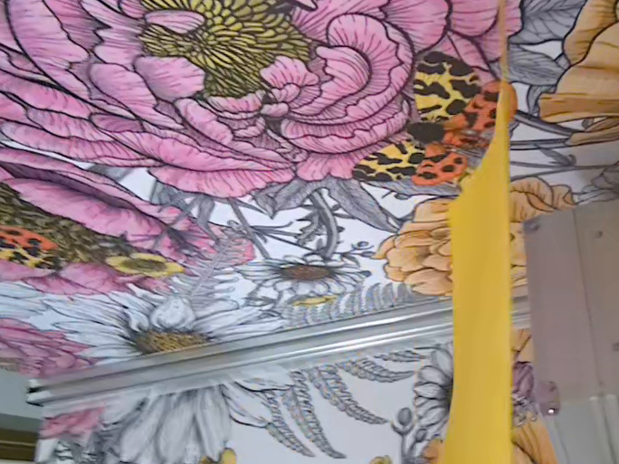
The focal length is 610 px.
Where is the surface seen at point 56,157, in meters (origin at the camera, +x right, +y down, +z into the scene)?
(-0.162, -0.046, 0.501)

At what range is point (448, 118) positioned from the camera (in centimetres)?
42.6

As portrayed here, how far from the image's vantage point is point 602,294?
0.382 meters

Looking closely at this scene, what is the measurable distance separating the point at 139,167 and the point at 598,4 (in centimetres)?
34.2

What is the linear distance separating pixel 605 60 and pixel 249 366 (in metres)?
0.651

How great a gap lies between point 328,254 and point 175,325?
0.276 meters

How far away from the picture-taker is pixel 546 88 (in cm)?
38.6

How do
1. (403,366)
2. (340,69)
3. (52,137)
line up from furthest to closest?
(403,366), (52,137), (340,69)

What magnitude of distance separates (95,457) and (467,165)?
711mm

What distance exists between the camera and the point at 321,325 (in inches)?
32.27

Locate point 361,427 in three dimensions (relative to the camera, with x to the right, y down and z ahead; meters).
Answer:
(0.069, 0.234, 0.785)

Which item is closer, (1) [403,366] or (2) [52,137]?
(2) [52,137]

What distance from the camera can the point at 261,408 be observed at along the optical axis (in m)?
0.861

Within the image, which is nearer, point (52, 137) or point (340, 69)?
point (340, 69)

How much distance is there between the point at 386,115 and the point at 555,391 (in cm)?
20.8

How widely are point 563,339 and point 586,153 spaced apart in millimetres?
155

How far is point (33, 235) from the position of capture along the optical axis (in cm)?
61.8

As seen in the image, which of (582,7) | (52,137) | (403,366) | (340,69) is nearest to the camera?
(582,7)

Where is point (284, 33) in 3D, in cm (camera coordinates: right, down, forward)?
(-0.9, -10.3, 37.0)

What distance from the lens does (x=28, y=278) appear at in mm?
708

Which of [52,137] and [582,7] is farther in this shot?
[52,137]

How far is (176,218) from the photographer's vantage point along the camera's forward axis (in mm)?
578

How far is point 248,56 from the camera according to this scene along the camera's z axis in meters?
0.389
